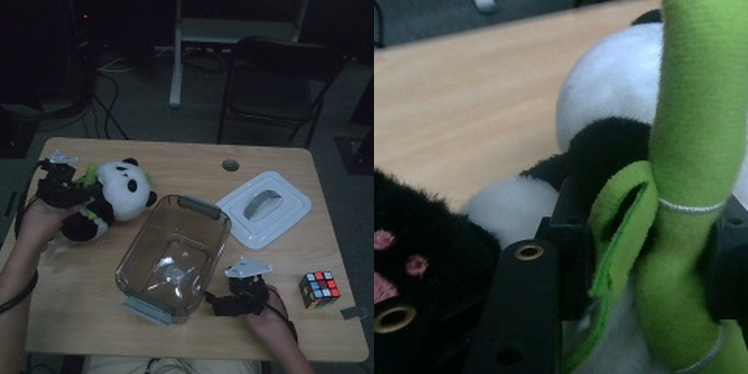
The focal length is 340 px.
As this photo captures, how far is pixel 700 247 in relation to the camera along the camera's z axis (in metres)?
0.077

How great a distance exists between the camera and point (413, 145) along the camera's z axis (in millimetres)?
298

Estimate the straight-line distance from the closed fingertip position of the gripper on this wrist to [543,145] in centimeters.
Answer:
19.1

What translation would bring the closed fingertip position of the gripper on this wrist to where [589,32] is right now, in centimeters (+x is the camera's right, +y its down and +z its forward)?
(0.7, -17.6, 25.6)

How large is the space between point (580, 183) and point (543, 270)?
0.116 ft

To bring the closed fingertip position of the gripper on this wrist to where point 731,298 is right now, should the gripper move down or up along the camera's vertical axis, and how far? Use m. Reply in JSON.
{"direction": "down", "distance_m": 0.019}

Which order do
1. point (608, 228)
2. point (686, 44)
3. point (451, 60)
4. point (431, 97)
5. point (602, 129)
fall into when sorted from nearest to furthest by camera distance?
1. point (686, 44)
2. point (608, 228)
3. point (602, 129)
4. point (431, 97)
5. point (451, 60)

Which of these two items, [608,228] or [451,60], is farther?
[451,60]

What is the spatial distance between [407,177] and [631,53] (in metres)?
0.228

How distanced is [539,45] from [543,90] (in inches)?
2.54

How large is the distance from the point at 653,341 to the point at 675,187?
0.136 ft

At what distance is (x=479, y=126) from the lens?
1.004ft

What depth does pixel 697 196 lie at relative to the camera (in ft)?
0.235

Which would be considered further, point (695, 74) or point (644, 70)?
point (644, 70)

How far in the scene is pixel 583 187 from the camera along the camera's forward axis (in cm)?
9.5

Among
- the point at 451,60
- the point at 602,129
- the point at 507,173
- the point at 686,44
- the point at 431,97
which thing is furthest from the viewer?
the point at 451,60

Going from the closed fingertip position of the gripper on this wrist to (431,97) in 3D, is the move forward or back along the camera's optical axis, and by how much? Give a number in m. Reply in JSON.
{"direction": "forward", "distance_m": 0.214}

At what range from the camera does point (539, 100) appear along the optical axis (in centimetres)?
31.9

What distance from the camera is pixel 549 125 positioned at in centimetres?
30.4

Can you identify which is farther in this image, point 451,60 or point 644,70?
point 451,60

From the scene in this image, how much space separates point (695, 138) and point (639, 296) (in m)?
0.044

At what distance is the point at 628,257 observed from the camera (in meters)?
0.077

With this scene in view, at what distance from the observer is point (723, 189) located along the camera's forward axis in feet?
0.233

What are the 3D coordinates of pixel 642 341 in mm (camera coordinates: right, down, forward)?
(21, 41, 86)

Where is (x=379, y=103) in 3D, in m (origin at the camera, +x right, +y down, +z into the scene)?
(-0.159, -0.074, 0.323)

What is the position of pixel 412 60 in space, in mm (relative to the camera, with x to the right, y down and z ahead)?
(-143, -124, 350)
